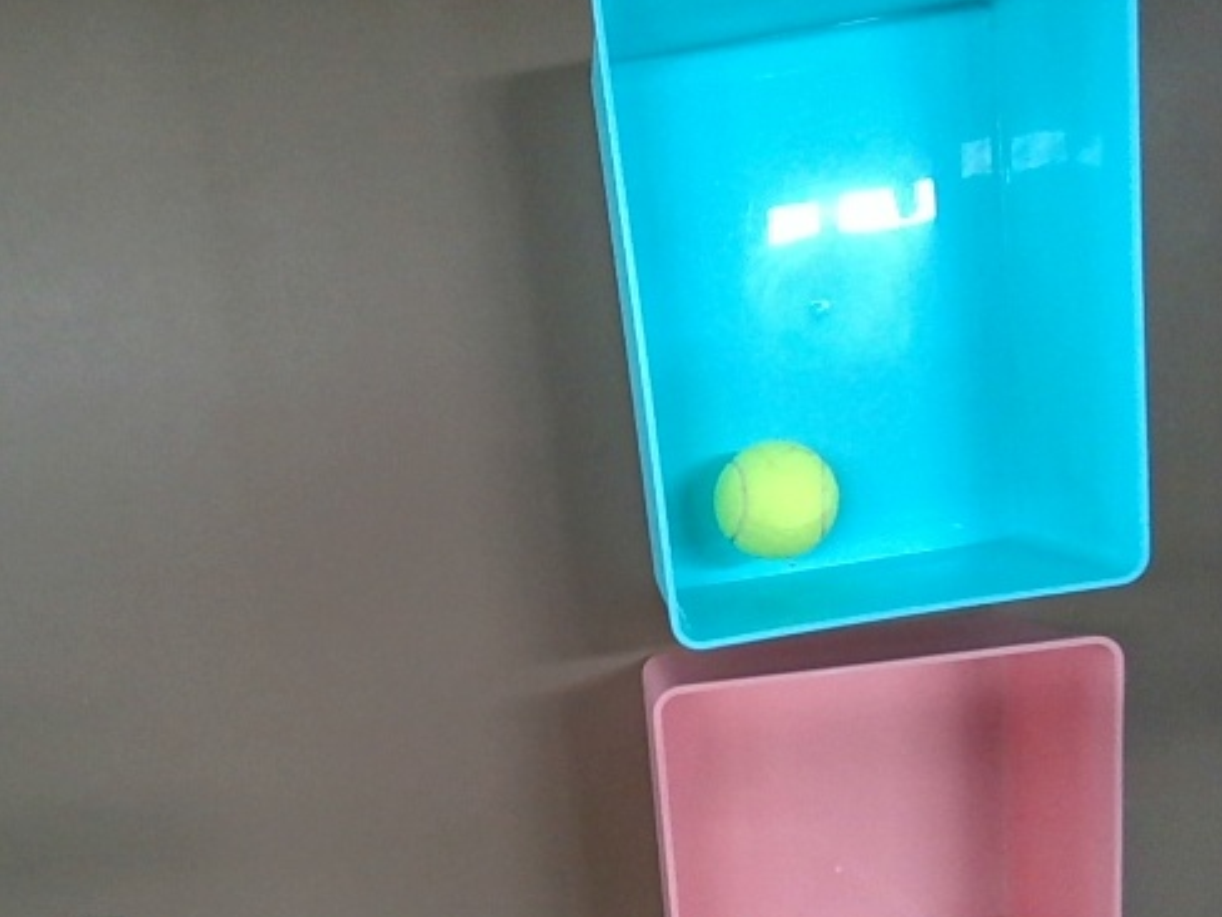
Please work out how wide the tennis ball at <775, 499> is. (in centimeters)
around 6.7 centimeters
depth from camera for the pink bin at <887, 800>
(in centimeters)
around 61.0 centimeters
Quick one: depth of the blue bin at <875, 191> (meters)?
around 0.545 meters
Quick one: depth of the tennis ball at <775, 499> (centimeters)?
around 52.9 centimeters
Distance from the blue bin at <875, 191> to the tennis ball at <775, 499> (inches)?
around 7.4 inches
